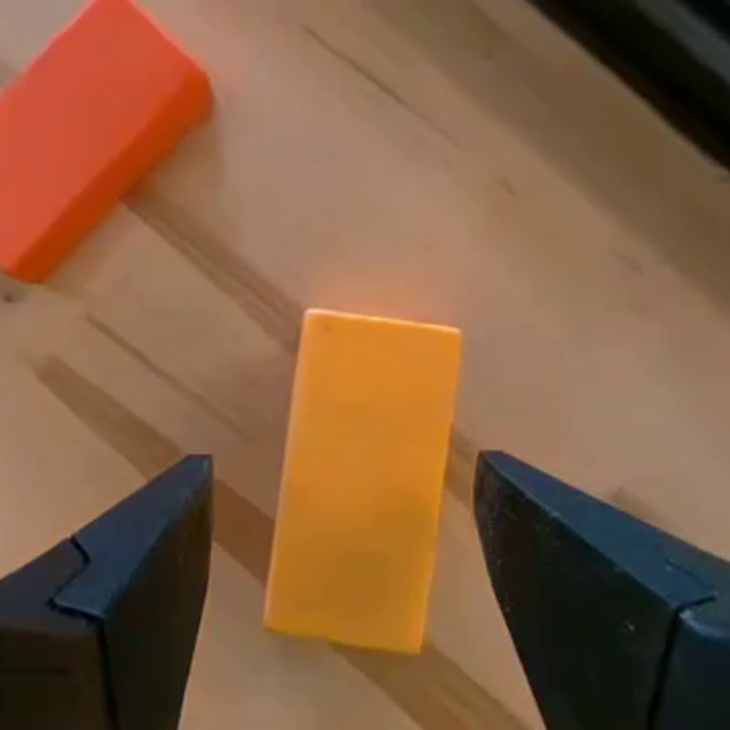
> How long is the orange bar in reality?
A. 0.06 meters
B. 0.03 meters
A
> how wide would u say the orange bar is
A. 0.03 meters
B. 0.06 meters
A
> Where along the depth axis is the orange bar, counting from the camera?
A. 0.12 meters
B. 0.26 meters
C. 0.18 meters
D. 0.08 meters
A
